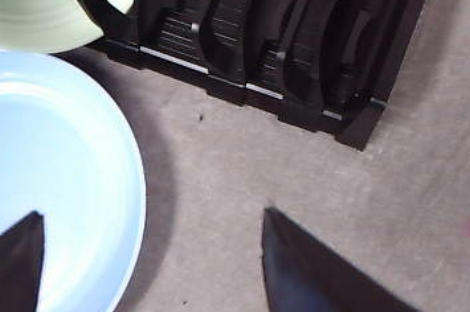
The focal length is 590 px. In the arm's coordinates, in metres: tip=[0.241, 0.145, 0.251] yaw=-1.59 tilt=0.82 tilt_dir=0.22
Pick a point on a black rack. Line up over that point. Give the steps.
Black rack: at (273, 8)
Spot straight below the gripper: (249, 309)
Offset right in the image ≈ 0.027 m
Offset up in the image ≈ 0.173 m
Image right, in the arm's axes = (cos(yaw), sin(yaw)) = (cos(-1.59), sin(-1.59)) = (-0.019, -1.000)
Image up, in the arm's axes = (-sin(yaw), cos(yaw)) = (1.000, -0.019)
Move = offset right × image right + offset up × image up = 0.027 × (-0.019, -1.000) + 0.173 × (1.000, -0.019) = (0.172, -0.030) m
Goal = tip + move = (0.241, 0.145) + (0.172, -0.030) = (0.413, 0.115) m
Length of the move = √(0.172² + (-0.030)²) = 0.175 m
Lined up already (within 0.02 m)? 0.175 ≥ 0.02, so no
